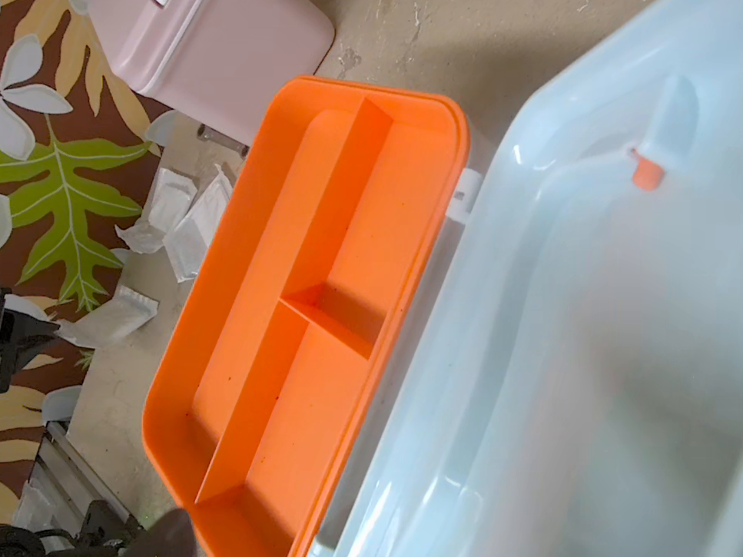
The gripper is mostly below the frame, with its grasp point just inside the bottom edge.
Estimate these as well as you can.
**What is the depth value of the orange tray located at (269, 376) in centimeters?**
Looks like 28.5 centimetres.

**So is the orange tray left of the fingers, or right of them?**
Left.

